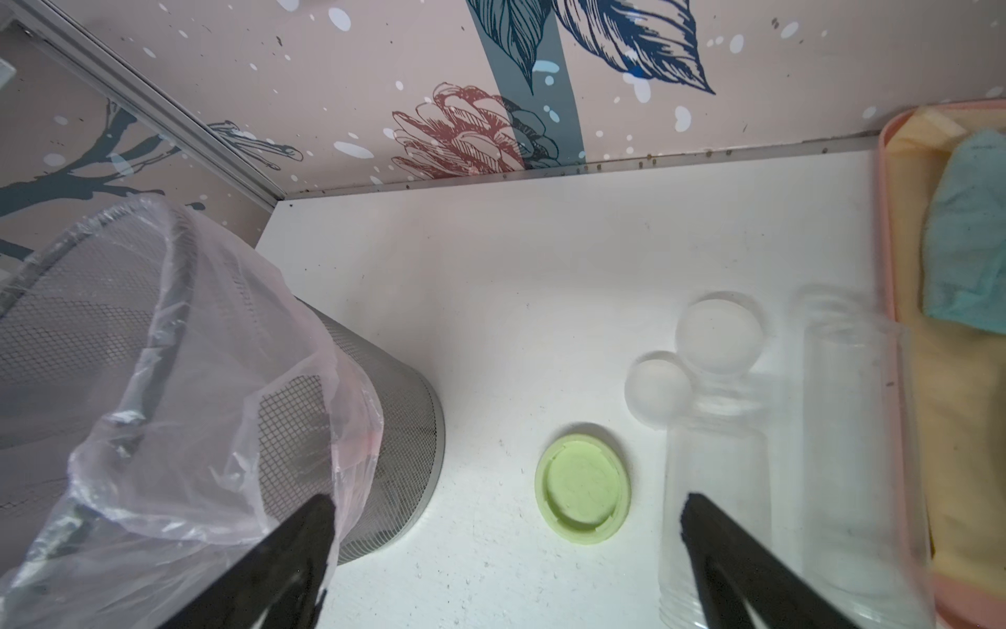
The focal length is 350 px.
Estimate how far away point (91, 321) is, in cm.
25.9
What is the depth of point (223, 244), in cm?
19.3
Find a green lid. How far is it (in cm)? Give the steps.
Pixel: (581, 479)
Edges: (535, 489), (629, 489)
Apparent size = 629 - 535 = 94 px
Actual size ≈ 7.8 cm
Depth = focal length * actual size / apparent size = 350 * 7.8 / 94 = 29.0 cm
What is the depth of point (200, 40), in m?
0.455
